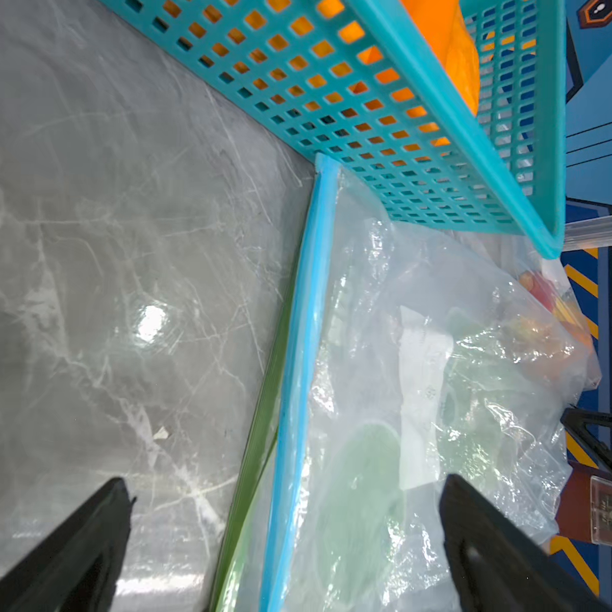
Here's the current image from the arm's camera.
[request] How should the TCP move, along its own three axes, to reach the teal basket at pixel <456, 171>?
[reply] right: 8.2 centimetres / up: 6.5 centimetres / forward: 11.4 centimetres
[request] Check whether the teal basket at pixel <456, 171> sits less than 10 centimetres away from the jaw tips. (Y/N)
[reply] N
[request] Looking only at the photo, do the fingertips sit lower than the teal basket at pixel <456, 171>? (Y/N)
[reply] Y
